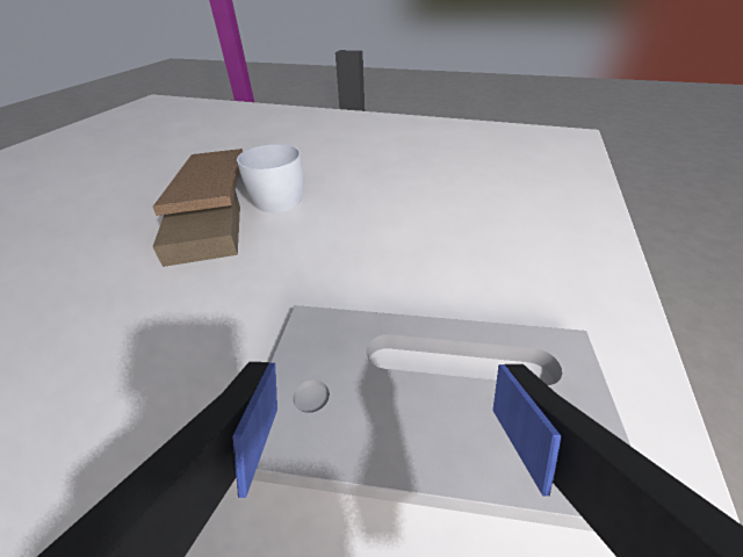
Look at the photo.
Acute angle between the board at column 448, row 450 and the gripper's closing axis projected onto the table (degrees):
9
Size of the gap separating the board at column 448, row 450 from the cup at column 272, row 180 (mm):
162
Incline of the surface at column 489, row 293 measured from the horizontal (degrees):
0
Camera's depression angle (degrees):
41
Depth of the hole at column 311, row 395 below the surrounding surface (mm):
6
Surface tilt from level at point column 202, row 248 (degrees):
90
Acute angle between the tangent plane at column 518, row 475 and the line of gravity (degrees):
90
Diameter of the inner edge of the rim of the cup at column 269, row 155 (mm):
64
